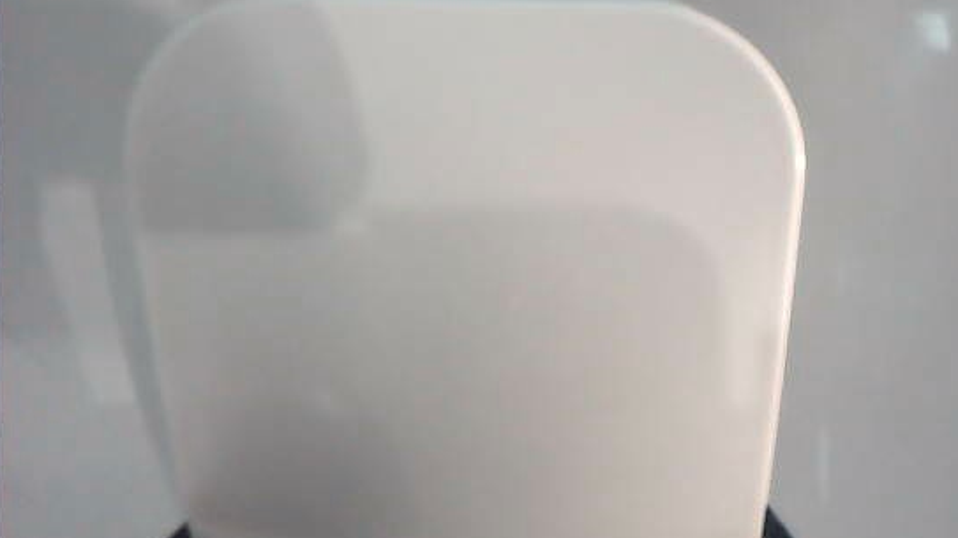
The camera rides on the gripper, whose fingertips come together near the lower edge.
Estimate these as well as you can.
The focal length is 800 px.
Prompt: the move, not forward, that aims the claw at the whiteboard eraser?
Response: left by 0.0 in; up by 1.4 in

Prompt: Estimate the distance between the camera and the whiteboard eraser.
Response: approximately 3.1 in

